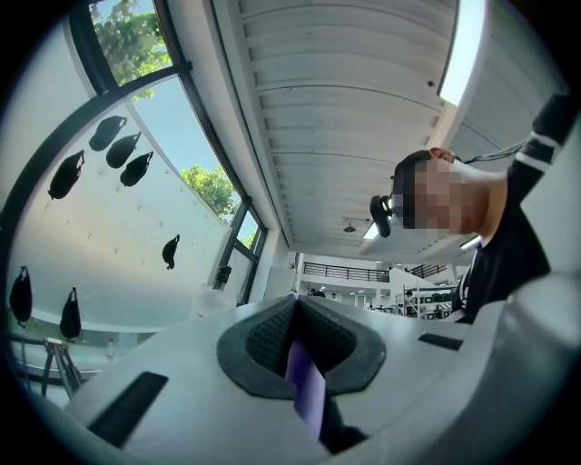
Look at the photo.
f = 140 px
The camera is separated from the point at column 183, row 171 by 91.6 cm.
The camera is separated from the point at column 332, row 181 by 179.8 cm.
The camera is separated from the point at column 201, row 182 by 114.3 cm.
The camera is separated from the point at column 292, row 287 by 221.3 cm.
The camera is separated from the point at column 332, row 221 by 266.0 cm.
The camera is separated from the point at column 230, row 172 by 147.7 cm.
